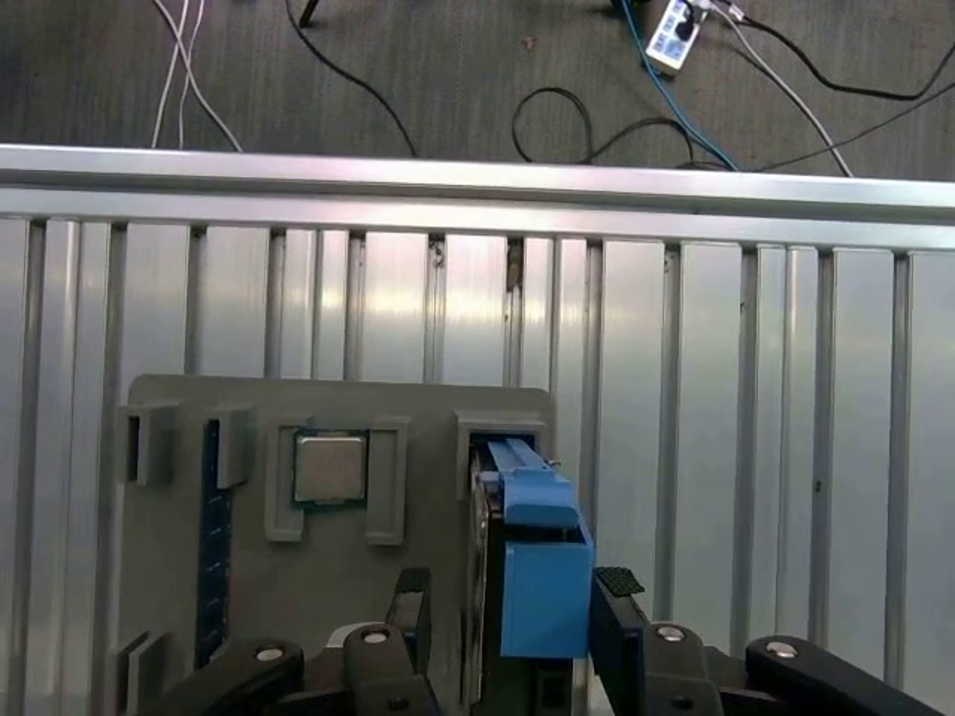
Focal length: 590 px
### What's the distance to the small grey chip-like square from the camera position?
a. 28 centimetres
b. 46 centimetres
a

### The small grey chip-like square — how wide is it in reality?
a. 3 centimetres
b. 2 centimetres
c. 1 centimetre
a

